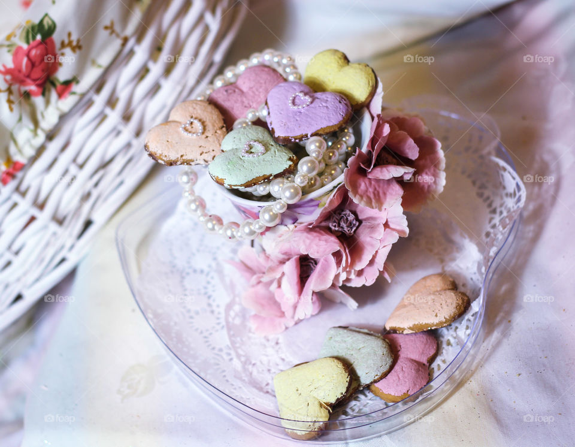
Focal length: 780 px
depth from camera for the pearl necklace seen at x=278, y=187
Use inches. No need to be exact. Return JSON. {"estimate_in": 16}
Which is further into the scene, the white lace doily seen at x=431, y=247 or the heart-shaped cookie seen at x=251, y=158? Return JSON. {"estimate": "white lace doily"}
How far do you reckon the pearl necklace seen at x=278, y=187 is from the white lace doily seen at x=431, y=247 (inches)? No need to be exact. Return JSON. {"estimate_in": 5}
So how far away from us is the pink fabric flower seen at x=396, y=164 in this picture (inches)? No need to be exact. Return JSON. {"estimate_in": 17}
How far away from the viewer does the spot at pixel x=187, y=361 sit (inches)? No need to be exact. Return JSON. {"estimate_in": 18}
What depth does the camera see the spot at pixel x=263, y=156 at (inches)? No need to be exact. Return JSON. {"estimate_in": 16}
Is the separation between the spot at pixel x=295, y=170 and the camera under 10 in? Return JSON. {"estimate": false}
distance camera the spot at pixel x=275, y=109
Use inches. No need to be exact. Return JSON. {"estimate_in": 17}
